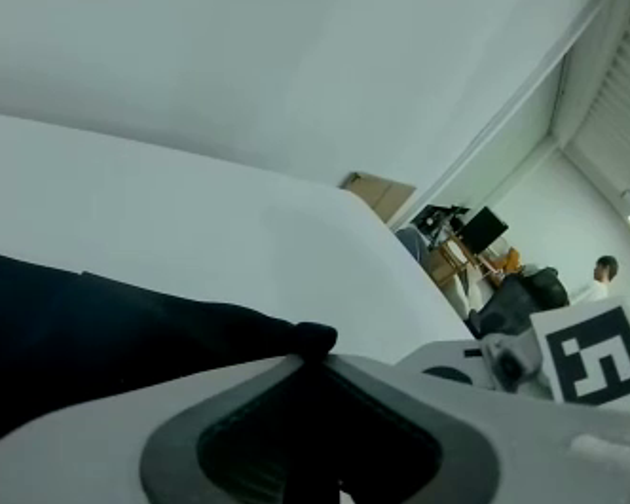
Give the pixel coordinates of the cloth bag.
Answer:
(0, 360)

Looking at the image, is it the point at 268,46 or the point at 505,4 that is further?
the point at 505,4

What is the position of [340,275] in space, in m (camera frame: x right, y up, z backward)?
(0.036, -0.034, -0.408)

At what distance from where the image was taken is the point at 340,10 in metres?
0.414

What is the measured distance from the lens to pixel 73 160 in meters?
0.247

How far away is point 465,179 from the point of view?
256.7 cm

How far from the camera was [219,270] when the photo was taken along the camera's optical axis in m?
0.289

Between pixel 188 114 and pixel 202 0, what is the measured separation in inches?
7.64

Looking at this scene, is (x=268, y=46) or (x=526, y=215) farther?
(x=526, y=215)

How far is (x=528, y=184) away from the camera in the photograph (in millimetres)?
3570

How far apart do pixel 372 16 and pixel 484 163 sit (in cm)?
266.1

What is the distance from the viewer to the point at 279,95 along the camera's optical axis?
517 mm

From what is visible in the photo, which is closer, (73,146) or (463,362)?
(463,362)

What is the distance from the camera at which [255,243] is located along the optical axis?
348 millimetres

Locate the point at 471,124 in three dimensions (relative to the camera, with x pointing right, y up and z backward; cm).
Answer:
(72.4, 57.5, -113.2)

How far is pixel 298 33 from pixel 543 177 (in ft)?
15.158

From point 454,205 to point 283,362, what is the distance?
346.1 cm

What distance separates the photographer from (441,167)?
1.340 m
